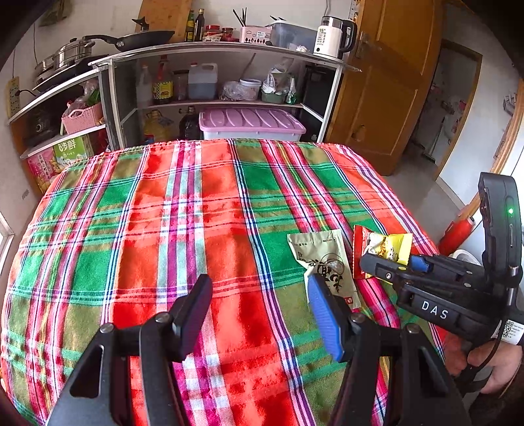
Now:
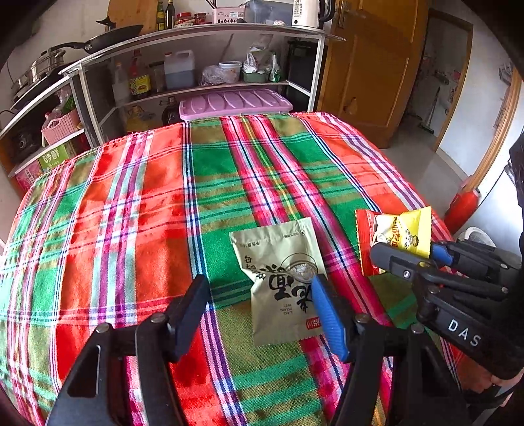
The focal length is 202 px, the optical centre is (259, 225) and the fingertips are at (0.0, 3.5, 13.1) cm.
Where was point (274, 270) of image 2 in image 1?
[318, 263]
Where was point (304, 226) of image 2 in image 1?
[336, 235]
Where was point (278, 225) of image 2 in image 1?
[317, 233]
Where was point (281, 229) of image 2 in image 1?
[321, 236]
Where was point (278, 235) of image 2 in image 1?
[319, 239]
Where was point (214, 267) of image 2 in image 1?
[272, 258]
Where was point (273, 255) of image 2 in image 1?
[315, 253]
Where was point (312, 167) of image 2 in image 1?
[335, 192]
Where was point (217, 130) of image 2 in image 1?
[258, 151]
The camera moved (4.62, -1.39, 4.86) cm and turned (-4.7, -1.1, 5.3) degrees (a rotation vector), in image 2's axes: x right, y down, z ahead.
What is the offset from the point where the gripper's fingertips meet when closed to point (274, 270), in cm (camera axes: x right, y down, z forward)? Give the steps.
In image 1: (318, 263)
Lens distortion: small
Corrected for the turn = (318, 263) rotated by (4.7, 1.1, -5.3) degrees = (324, 241)
Shift in x = 324 - 274 = 50 px
Pixels from centre = 324 - 259 = 65 px
Depth = (focal length * move right - pixels from centre * move ahead) / shift = (202 * 4.62 - 65 * 4.86) / 50 = (933.24 - 315.9) / 50 = 617.34 / 50 = 12.3 cm
Right of the camera = (x - centre x) * depth / focal length = (274 - 259) * 12.3 / 202 = 0.9 cm
Down from the camera = (y - centre y) * depth / focal length = (270 - 225) * 12.3 / 202 = 2.7 cm
Offset = (right, down, depth) - fingertips = (0.9, 2.7, 12.3) - (0.0, 3.5, 13.1) = (0.9, -0.8, -0.8) cm
Between the fingers? yes
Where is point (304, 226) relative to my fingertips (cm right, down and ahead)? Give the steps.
In image 1: (336, 235)
Lens distortion: too large to triangulate
Estimated depth: about 13.7 cm
Right of the camera = (x - centre x) * depth / focal length = (304 - 259) * 13.7 / 202 = 3.1 cm
Down from the camera = (y - centre y) * depth / focal length = (226 - 225) * 13.7 / 202 = 0.1 cm
Offset = (right, down, depth) - fingertips = (3.1, 0.1, 13.7) - (0.0, 3.5, 13.1) = (3.1, -3.4, 0.6) cm
Between the fingers? no
